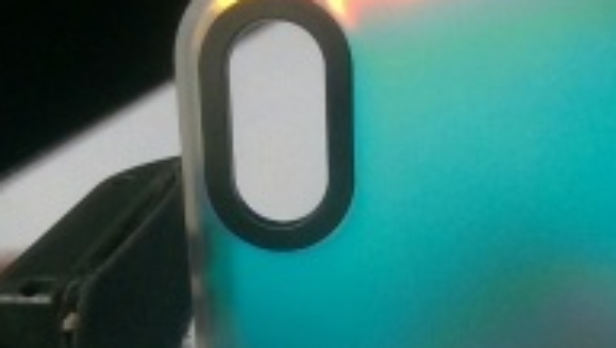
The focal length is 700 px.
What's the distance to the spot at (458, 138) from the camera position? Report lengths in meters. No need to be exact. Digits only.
0.08
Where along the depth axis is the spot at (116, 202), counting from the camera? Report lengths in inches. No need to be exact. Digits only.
3
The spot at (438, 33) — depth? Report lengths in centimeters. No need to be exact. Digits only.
8
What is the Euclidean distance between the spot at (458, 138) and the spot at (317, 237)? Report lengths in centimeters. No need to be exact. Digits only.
2
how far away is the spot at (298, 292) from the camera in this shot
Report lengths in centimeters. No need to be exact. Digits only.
9
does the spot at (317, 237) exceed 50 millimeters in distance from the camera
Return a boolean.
true
